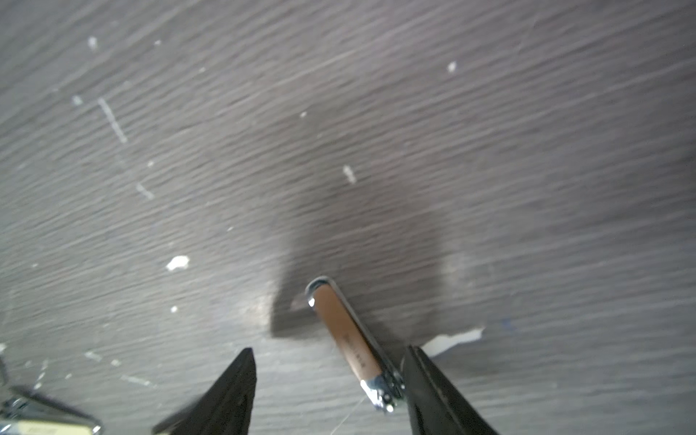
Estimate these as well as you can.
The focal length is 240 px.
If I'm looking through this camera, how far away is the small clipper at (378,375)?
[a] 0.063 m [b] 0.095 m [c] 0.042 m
[b] 0.095 m
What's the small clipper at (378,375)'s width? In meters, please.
0.013 m.
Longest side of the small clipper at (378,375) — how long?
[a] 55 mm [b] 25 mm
[a] 55 mm
